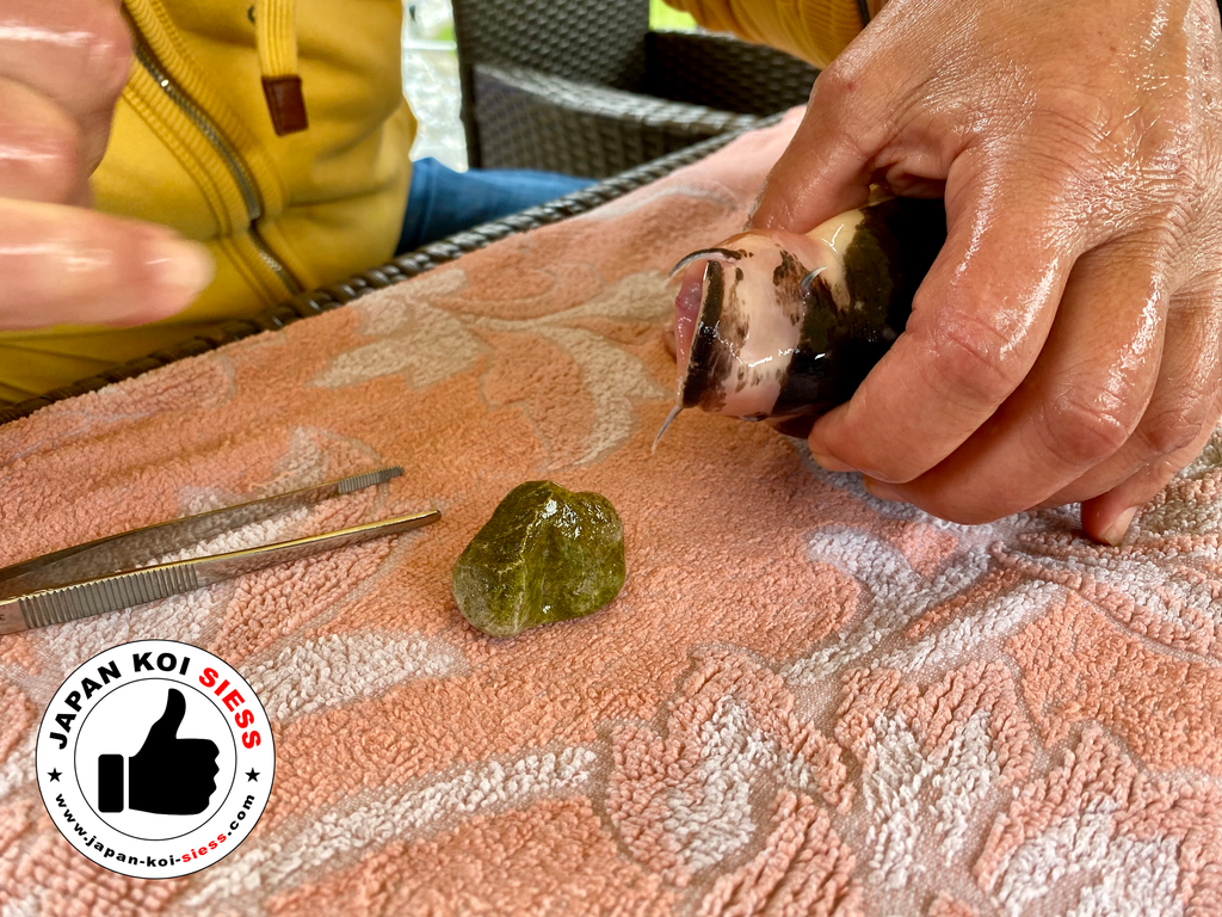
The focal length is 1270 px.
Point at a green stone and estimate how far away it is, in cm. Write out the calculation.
Location: (541, 560)
Edge pixels: (458, 607), (618, 516)
Span in pixels = sqrt((618 - 458)**2 + (607 - 516)**2) = 184 px
Physical span ~ 3.0 cm
Distance from the camera = focal length * physical span / span in pixels = 1270 * 3.0 / 184 = 20.7 cm
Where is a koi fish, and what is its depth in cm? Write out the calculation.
Location: (800, 309)
Edge pixels: (658, 435), (944, 221)
Span in pixels = sqrt((944 - 658)**2 + (435 - 221)**2) = 357 px
Physical span ~ 5.8 cm
Distance from the camera = focal length * physical span / span in pixels = 1270 * 5.8 / 357 = 20.6 cm
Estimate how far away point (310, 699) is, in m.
0.193
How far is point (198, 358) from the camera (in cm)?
26.5
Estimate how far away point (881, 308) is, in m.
0.209
